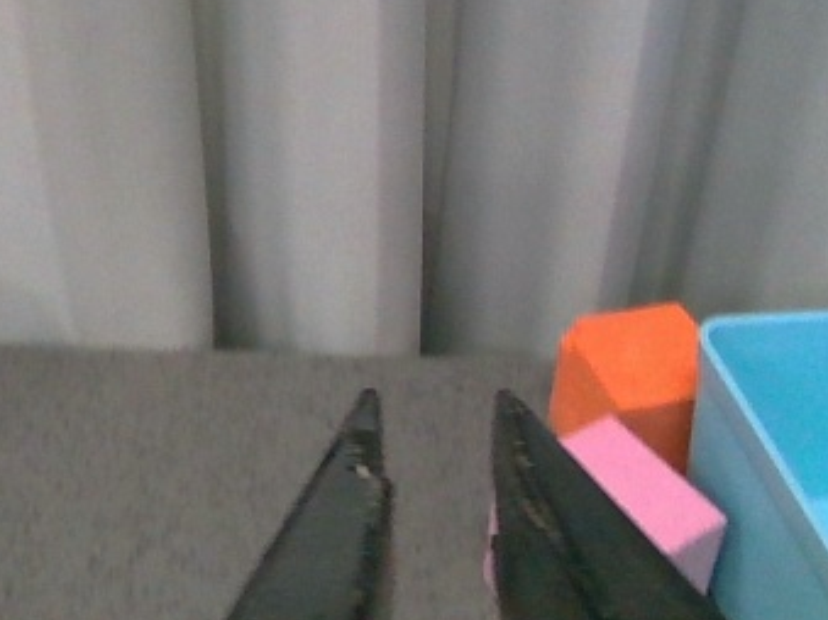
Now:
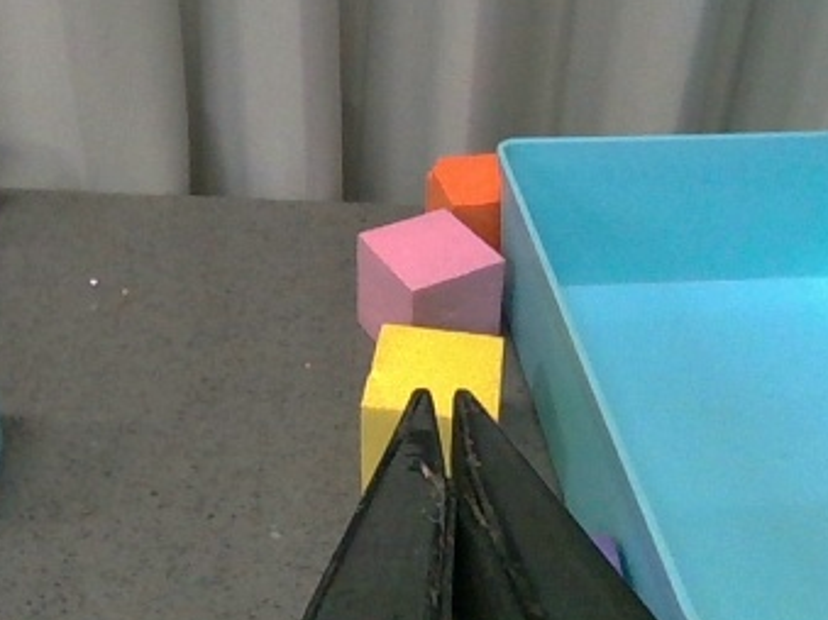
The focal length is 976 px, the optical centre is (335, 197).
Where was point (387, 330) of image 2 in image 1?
out of view
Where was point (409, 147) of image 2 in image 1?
[508, 274]
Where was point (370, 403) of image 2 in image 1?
out of view
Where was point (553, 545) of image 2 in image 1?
on the gripper
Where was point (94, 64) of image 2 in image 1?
[81, 186]
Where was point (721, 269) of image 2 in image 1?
out of view
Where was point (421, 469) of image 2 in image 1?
on the gripper
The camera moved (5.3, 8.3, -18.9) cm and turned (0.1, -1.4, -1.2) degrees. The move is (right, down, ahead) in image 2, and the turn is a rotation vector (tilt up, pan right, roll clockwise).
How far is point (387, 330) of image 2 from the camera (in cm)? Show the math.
In image 1: out of view, so can't triangulate
Estimated depth ~ 47.1 cm
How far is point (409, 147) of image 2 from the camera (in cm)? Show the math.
In image 1: (508, 274)
Lens distortion: small
Without the rotation = (508, 274) rotated by (-0.1, 1.4, 1.2) degrees = (531, 280)
Parallax in y = 280 - 147 = 133 px
Pixels from centre = 280 - 197 = 83 px
Depth = (focal length * move down - pixels from centre * move ahead) / parallax = (976 * 8.3 - 83 * (-18.9)) / 133 = (8100.8 - (-1568.7)) / 133 = 9669.5 / 133 = 72.7 cm
